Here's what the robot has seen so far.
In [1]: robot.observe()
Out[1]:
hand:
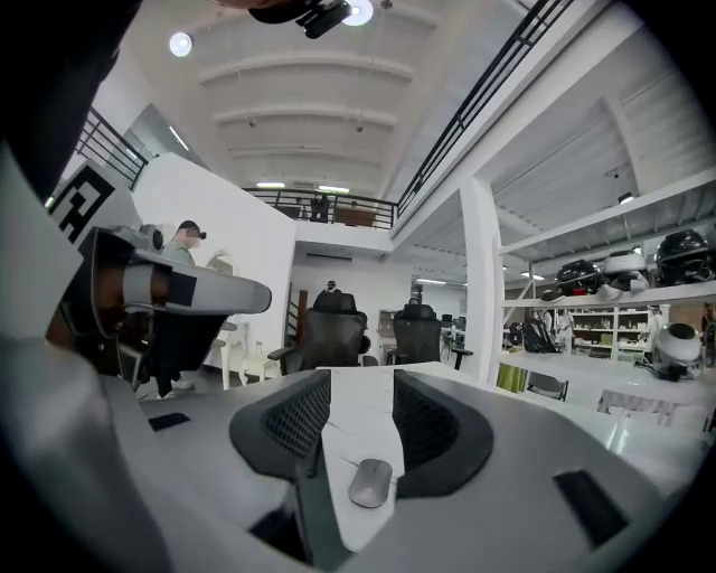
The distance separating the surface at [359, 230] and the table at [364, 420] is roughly 3.55 metres.
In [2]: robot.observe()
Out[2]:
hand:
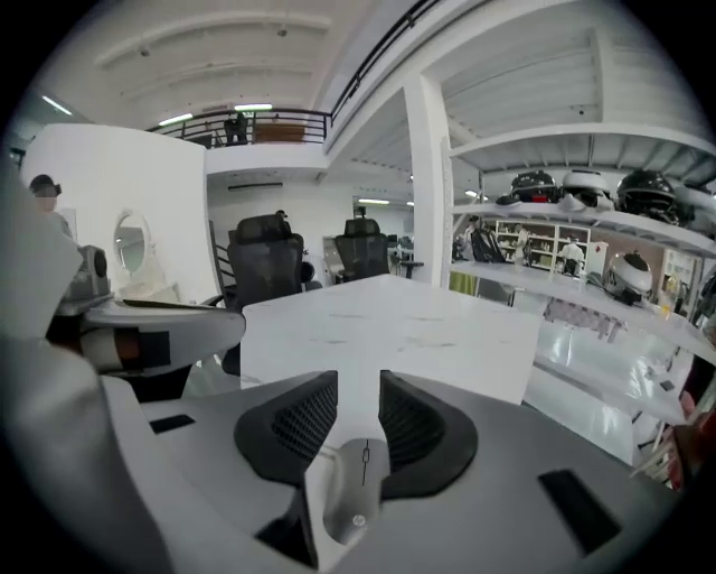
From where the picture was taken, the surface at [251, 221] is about 0.94 metres away.
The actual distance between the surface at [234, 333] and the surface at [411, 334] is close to 0.33 metres.
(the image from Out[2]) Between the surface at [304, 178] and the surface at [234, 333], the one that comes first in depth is the surface at [234, 333].
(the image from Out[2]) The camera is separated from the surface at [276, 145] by 2.27 metres.
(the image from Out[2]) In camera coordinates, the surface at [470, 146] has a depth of 0.78 metres.
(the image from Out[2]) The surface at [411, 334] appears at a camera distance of 0.35 metres.
